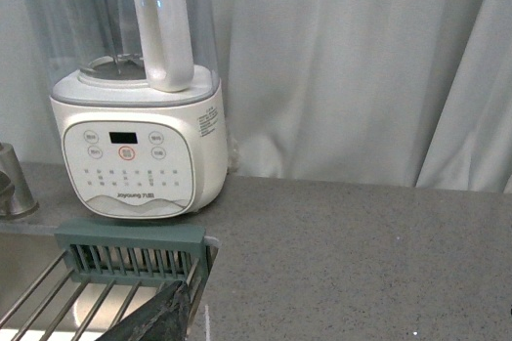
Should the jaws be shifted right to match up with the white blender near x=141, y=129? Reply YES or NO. NO.
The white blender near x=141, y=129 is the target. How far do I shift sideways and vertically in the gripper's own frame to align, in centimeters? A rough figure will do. You'd move 21 cm left and 6 cm down.
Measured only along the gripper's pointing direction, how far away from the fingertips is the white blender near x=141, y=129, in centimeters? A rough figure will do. About 36 cm, forward only.
